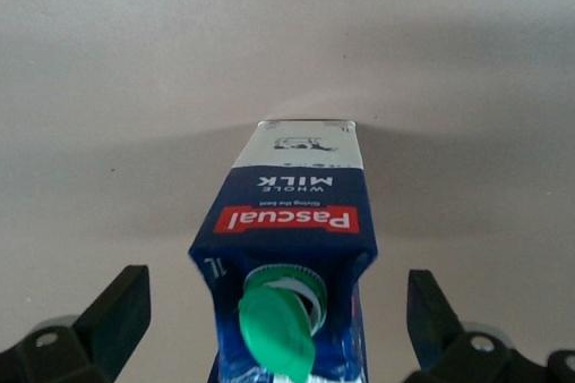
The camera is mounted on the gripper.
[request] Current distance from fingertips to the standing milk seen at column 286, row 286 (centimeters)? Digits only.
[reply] 1.4
